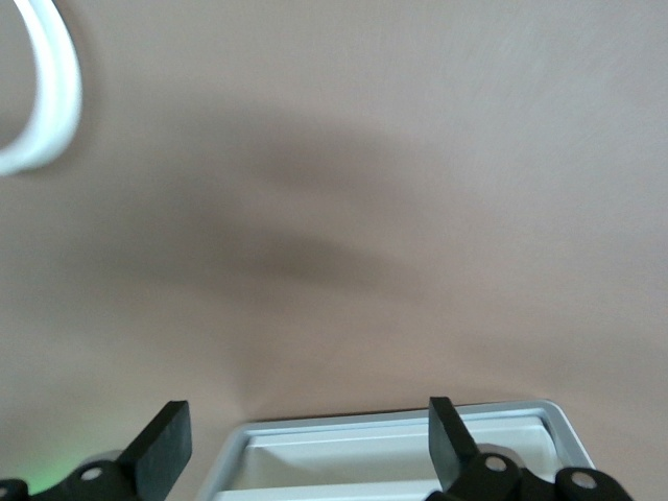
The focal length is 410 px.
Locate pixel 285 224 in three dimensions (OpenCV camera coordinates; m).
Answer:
(-0.039, -0.023, 0.305)

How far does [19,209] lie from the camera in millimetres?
336

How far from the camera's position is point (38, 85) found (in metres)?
0.294

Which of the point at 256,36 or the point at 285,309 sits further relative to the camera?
the point at 285,309

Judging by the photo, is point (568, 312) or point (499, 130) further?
point (568, 312)

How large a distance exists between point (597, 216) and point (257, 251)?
243mm

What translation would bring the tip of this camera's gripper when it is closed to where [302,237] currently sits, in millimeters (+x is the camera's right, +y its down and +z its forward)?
(-16, -76, 142)

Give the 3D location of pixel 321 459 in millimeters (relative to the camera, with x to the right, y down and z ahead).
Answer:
(-13, 174, 342)

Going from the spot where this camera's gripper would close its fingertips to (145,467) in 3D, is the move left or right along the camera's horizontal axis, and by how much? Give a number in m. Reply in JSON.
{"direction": "left", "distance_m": 0.045}

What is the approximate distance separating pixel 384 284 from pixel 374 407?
11.9cm

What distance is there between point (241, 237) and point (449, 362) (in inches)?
7.61

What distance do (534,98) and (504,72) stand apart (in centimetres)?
2.5

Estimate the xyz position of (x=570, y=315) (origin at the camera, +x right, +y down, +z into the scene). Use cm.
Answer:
(17.2, 4.5, 29.6)

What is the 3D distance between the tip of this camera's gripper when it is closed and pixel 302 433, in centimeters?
21.2

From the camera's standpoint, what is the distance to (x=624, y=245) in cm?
27.3

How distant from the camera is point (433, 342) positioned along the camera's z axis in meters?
0.321

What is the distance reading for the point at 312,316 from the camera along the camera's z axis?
1.081 ft

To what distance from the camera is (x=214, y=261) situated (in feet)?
1.068

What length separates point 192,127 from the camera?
0.290 metres

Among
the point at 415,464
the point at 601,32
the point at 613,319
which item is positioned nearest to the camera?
the point at 601,32

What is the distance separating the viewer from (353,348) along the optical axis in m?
0.334

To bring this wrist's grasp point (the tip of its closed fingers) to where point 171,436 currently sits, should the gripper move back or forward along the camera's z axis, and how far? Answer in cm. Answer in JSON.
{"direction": "back", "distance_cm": 3.1}

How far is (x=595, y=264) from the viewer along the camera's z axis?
280 millimetres

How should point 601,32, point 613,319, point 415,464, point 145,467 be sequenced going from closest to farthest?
point 145,467
point 601,32
point 613,319
point 415,464

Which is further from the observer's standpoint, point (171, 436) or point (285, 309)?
point (285, 309)

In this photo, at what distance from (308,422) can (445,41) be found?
0.315m

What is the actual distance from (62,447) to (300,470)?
0.283 m
